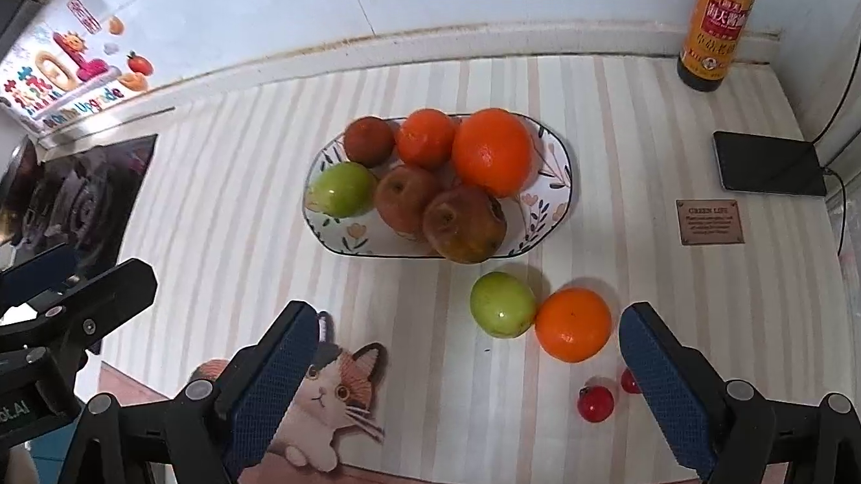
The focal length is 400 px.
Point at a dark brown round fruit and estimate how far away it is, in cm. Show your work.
Position in the image: (370, 142)
Opposite edges: (342, 135), (393, 148)
Size in pixels = sqrt((393 - 342)^2 + (148 - 135)^2) = 53 px
Real size: about 5.5 cm
Distance = focal length * real size / size in pixels = 400 * 5.5 / 53 = 41.5 cm
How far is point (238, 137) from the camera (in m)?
0.503
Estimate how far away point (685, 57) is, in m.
0.402
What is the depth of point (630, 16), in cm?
41.7
